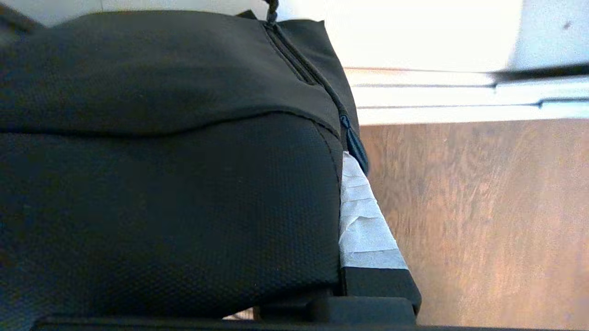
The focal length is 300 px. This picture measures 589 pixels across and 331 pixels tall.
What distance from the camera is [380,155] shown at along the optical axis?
2.275ft

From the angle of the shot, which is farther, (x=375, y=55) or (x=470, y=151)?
(x=470, y=151)

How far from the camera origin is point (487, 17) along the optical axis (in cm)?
61.9

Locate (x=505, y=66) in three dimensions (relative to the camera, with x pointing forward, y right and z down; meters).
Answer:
(0.655, 0.465, -0.232)

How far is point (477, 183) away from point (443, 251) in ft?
0.684

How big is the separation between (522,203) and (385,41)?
0.687 metres

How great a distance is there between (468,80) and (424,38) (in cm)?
15.0

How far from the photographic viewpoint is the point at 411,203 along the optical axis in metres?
0.747

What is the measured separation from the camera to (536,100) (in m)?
0.708

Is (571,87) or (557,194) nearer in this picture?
(571,87)

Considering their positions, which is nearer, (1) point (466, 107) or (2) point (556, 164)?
(1) point (466, 107)

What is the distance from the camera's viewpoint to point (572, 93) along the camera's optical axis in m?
0.528

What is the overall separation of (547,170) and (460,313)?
50.2cm

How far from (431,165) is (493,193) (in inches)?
9.64

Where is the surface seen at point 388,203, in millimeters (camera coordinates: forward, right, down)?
(725, 225, 81)

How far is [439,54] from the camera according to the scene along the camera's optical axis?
0.603m

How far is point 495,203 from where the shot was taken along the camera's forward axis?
84.3cm

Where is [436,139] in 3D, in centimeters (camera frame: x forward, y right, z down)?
(73.5, 34.7, -7.7)

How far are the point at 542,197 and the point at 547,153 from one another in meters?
0.139

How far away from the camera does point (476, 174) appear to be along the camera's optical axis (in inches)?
31.43

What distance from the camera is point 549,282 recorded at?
99.0 centimetres
